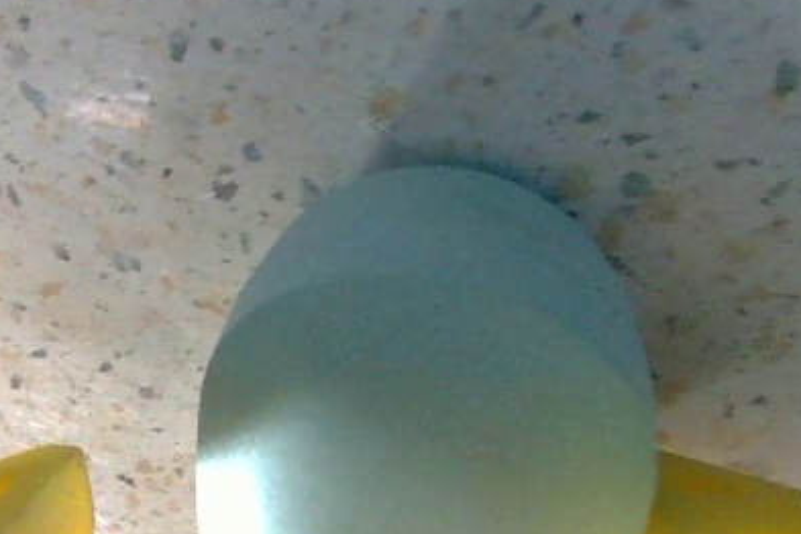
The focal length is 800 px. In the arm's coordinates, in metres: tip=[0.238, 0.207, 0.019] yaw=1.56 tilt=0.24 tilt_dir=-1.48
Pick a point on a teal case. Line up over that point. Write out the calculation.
Teal case: pixel (422, 429)
Going straight down, the gripper lands at: (334, 485)
Error right in the picture ≈ 0.011 m
Error up in the picture ≈ 0.025 m
Picture right, in the arm's axes = (cos(yaw), sin(yaw)) = (cos(1.56), sin(1.56)) = (0.011, 1.000)
Picture up, in the arm's axes = (-sin(yaw), cos(yaw)) = (-1.000, 0.011)
Move = error right × picture right + error up × picture up = 0.011 × (0.011, 1.000) + 0.025 × (-1.000, 0.011) = (-0.025, 0.011) m
Target = tip + move = (0.238, 0.207) + (-0.025, 0.011) = (0.213, 0.218) m
Distance to move = √((-0.025)² + 0.011²) = 0.027 m
Already lined up (within 0.02 m)? 0.027 ≥ 0.02, so no
